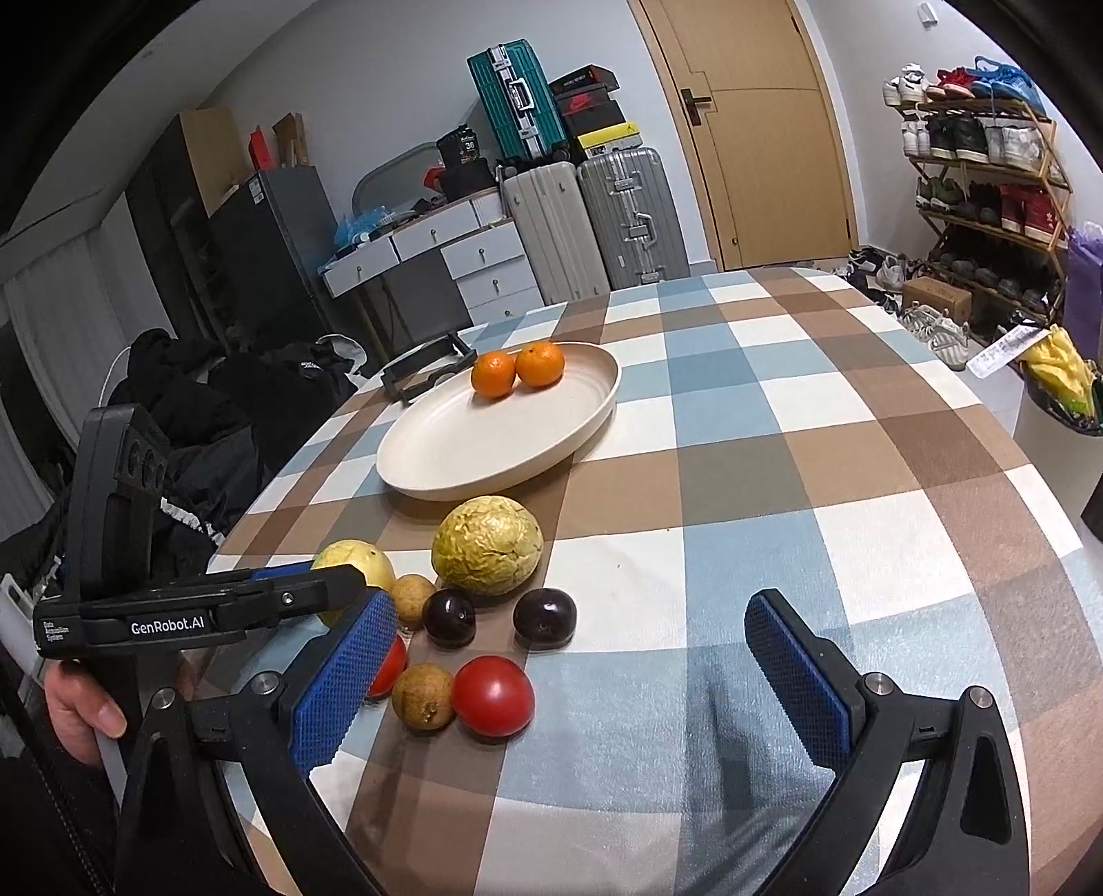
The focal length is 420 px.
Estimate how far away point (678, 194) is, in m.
1.760
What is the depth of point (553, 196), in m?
1.420
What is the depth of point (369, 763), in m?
0.137
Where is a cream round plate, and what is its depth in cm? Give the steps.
Position in the image: (453, 446)
Edge pixels: (376, 463), (615, 390)
Span in the image = √((615 - 376)² + (463 - 390)²) = 250 px
Physical span ≈ 18.7 cm
Depth = focal length · physical span / span in the image = 420 · 18.7 / 250 = 31.4 cm
